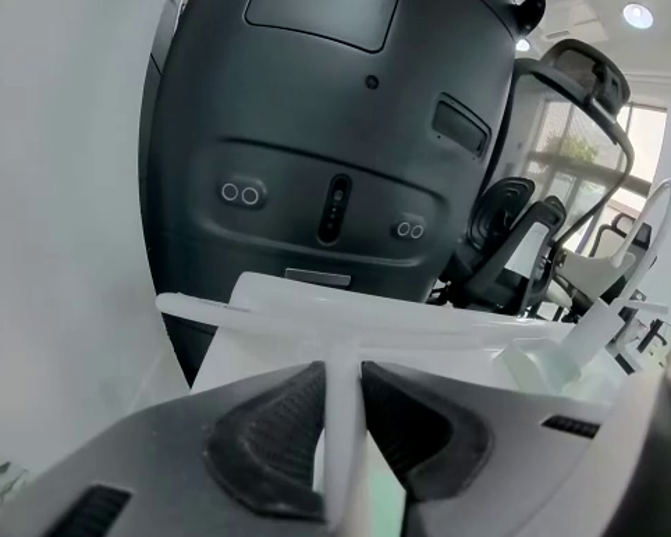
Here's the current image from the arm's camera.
The spot at (x=219, y=266) closer than the big dark machine at (x=340, y=117)?
Answer: Nope.
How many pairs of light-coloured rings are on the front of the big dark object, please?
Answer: Two pairs
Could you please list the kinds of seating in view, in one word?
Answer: Chairs
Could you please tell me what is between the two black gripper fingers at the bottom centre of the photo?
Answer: It is a narrow white bar.
As seen in the photo, which lies farther from the camera: the spot at (x=270, y=287) or the spot at (x=467, y=92)?
Answer: The farther one is the spot at (x=467, y=92).
